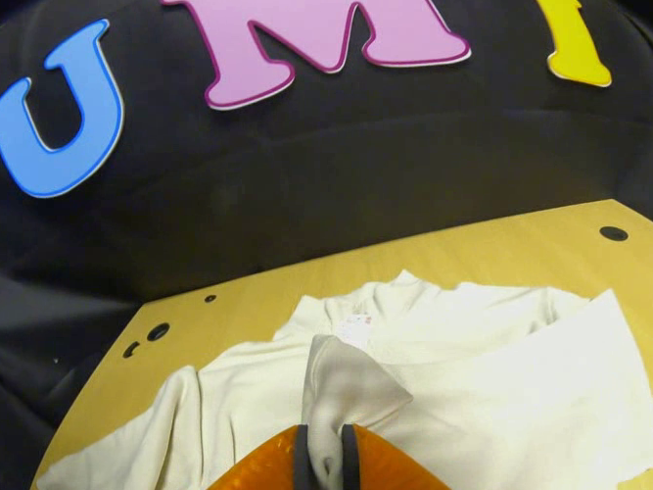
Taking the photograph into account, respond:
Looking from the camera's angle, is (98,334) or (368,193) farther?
(98,334)

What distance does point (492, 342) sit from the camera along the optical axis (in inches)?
10.77

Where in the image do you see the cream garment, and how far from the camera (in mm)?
[525,395], 196 mm

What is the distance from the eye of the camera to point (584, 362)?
194 millimetres

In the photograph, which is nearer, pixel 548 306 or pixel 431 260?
pixel 548 306

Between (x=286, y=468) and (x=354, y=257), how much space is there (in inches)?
18.98

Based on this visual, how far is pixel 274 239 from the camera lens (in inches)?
21.30

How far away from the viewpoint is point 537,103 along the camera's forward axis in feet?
1.23

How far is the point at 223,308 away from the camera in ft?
1.74

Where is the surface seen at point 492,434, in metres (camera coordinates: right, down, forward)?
(0.132, 0.158, 0.175)

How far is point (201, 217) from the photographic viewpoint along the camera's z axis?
0.49 m

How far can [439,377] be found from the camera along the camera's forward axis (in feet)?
0.83

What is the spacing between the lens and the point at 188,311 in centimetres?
56.0

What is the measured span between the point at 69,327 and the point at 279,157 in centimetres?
64.7

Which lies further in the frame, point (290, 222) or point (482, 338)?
point (290, 222)

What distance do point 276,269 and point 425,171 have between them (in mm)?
341

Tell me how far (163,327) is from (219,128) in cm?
42.0

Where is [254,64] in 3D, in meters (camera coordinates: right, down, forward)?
(-0.087, -0.265, 0.330)
